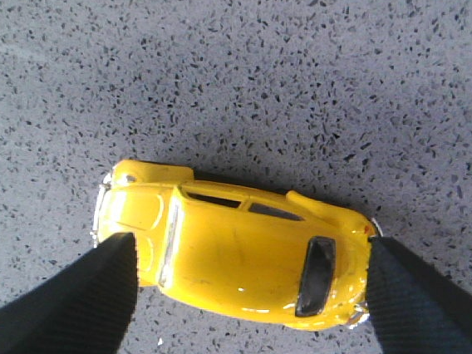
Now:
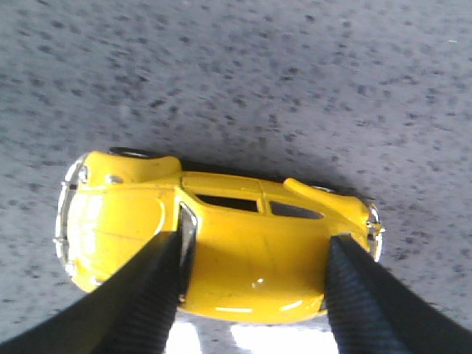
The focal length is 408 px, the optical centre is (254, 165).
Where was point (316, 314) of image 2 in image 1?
moved
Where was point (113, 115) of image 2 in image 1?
[314, 168]
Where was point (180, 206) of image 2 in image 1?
moved
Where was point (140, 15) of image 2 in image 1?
[336, 88]
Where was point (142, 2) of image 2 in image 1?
[338, 77]
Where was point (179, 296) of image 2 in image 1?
on the gripper
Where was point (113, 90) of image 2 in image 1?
[314, 149]
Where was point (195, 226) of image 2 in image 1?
moved
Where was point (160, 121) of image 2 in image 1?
[353, 172]
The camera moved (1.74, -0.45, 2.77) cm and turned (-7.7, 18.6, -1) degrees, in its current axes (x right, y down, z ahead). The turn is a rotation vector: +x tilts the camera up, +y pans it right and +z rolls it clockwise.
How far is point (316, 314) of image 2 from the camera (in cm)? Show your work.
Match in image 1: it moved, so can't triangulate
Estimated depth ≈ 11.8 cm
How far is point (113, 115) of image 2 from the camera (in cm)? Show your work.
Match in image 1: (314, 168)
Lens distortion: small
Without the rotation = (314, 168) rotated by (7.7, -18.6, 1) degrees = (181, 112)
Shift in x = 181 - 113 = 68 px
Pixels from centre = 181 - 254 = -73 px
Depth = (focal length * move right - pixels from centre * move ahead) / shift = (408 * 1.74 - (-73) * 2.77) / 68 = (709.92 - (-202.21)) / 68 = 912.13 / 68 = 13.4 cm
